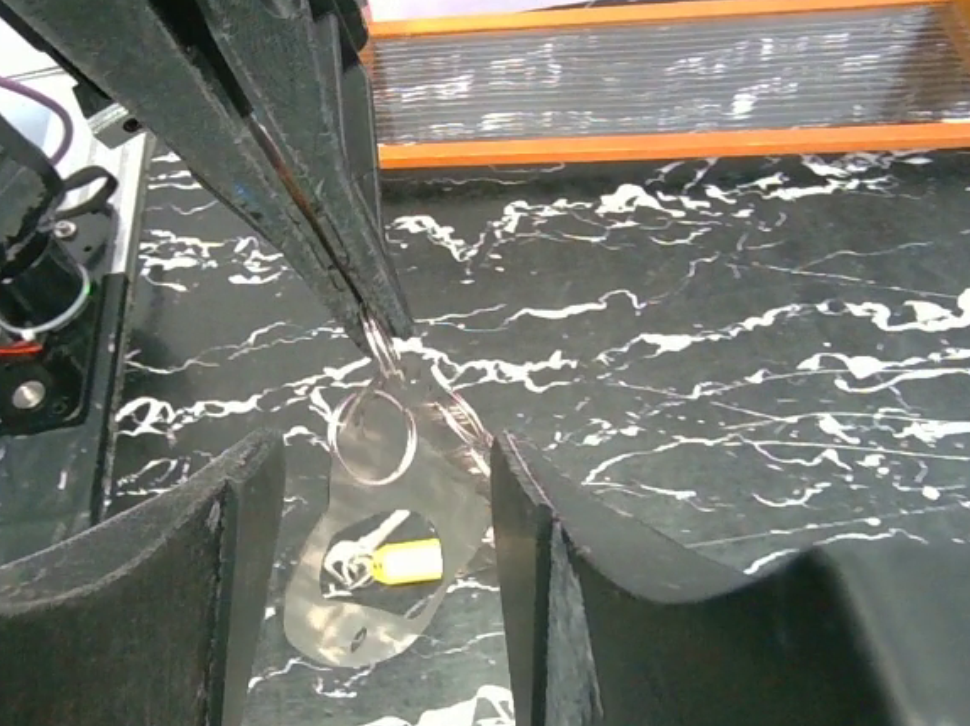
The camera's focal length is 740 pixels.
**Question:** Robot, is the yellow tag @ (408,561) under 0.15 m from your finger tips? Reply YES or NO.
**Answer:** NO

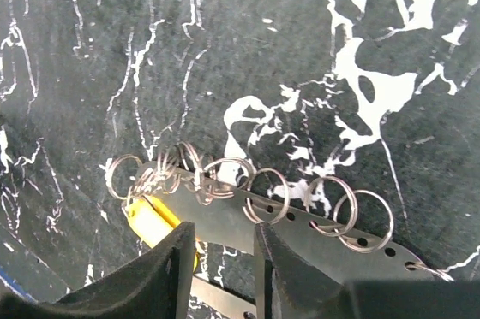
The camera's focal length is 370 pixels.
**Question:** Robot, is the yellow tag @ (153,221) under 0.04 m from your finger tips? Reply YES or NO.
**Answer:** NO

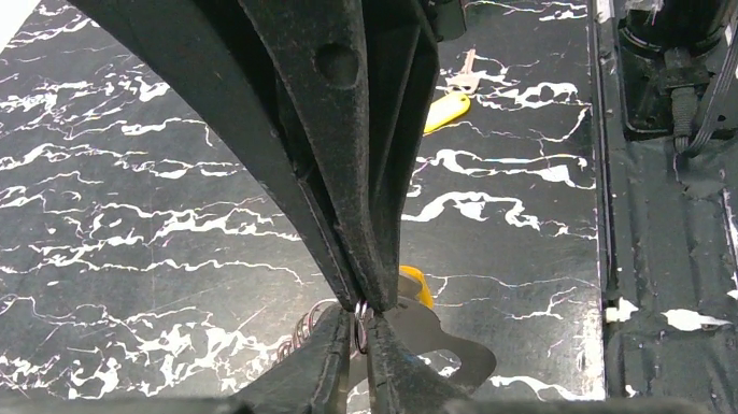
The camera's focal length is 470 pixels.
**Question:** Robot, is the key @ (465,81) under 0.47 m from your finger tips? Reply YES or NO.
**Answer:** YES

